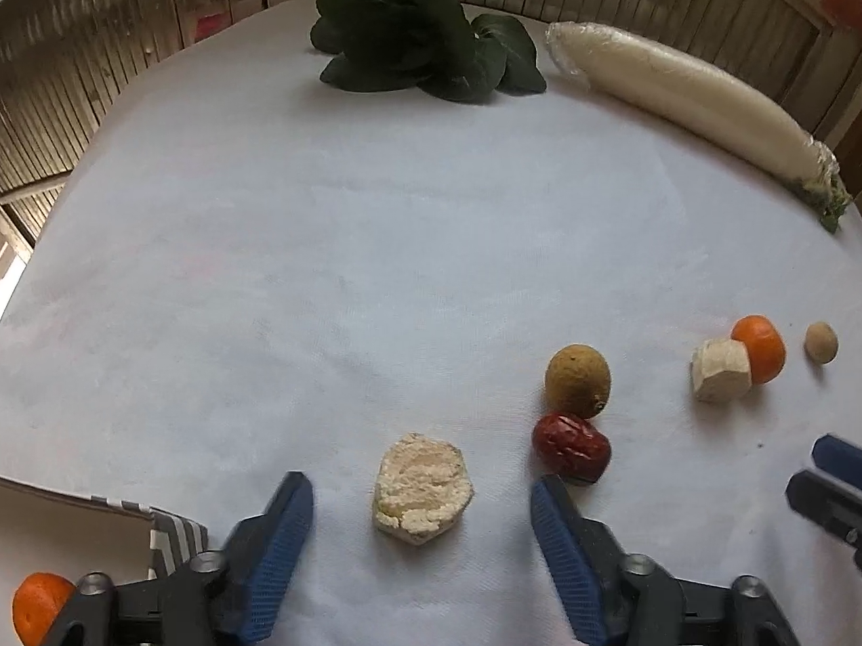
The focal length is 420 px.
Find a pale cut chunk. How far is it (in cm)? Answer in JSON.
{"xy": [421, 492], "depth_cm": 11.4}
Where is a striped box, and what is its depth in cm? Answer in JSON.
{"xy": [172, 536], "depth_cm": 9.1}
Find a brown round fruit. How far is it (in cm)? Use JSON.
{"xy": [577, 370], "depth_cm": 12.7}
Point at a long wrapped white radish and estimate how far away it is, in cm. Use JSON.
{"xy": [690, 99], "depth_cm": 21.8}
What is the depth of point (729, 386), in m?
0.136
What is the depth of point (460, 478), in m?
0.117
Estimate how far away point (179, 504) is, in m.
0.119
